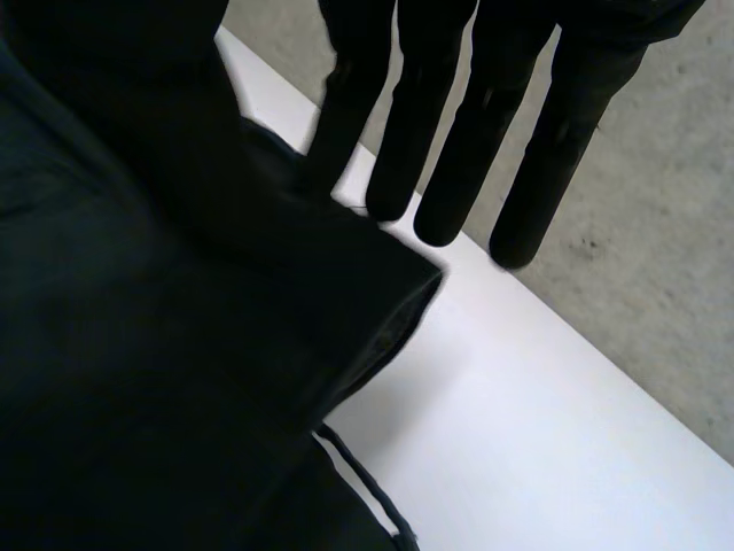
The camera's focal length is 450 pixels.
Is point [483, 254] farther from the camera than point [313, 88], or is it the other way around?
Of point [483, 254] and point [313, 88], the more distant from the viewpoint is point [313, 88].

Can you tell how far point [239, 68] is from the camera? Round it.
From the viewpoint of this photo, point [239, 68] is 61 centimeters away.

